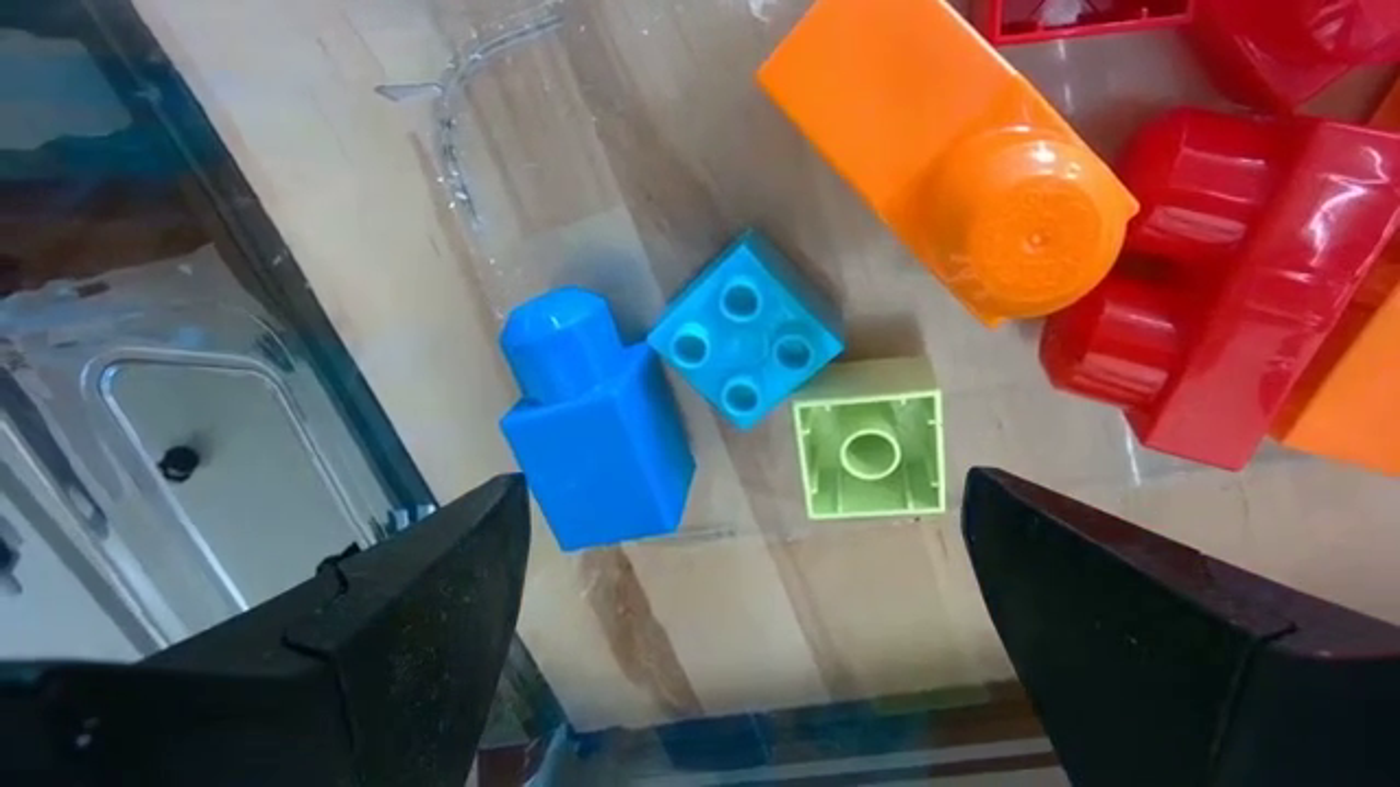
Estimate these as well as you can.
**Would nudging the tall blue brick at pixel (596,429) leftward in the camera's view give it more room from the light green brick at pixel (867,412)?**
Yes

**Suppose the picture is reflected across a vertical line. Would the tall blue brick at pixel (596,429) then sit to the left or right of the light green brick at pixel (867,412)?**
Right

